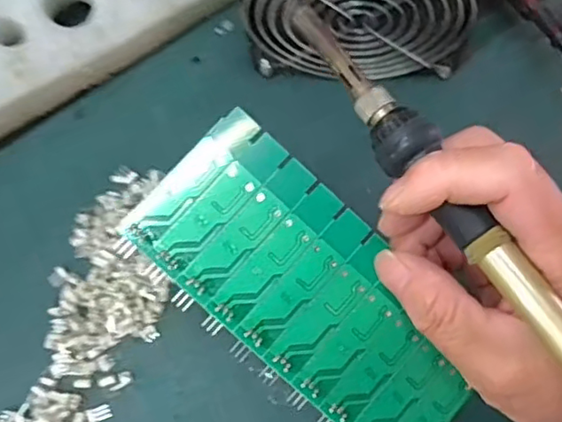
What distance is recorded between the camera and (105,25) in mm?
349

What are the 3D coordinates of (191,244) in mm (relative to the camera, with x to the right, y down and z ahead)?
(-32, 13, 223)

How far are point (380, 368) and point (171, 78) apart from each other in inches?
9.00

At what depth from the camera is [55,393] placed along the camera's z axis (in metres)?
0.326

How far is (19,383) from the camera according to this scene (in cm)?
33.2

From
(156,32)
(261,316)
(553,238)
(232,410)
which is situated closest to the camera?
(553,238)

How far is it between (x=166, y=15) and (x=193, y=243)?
0.182 m

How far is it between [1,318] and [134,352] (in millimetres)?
78

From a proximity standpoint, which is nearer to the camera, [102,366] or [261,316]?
[261,316]

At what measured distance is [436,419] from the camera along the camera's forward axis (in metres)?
0.223

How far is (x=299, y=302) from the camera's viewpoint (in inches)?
8.80

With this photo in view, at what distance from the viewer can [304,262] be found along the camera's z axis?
0.740 ft

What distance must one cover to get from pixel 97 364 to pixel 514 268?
23.1 cm

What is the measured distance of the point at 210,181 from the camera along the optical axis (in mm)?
227

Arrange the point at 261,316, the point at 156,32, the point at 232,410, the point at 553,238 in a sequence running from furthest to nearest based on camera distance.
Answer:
the point at 156,32, the point at 232,410, the point at 261,316, the point at 553,238

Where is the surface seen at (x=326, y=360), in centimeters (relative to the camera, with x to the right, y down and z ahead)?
(1.7, 5.6, 22.2)

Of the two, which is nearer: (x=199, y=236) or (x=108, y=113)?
(x=199, y=236)

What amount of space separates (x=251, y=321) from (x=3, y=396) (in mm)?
183

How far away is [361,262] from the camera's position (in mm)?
227

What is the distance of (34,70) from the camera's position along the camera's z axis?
337 mm

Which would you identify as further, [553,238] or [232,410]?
[232,410]

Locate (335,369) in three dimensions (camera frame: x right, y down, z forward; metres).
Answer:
(0.021, 0.059, 0.222)

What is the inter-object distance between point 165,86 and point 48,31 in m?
0.067
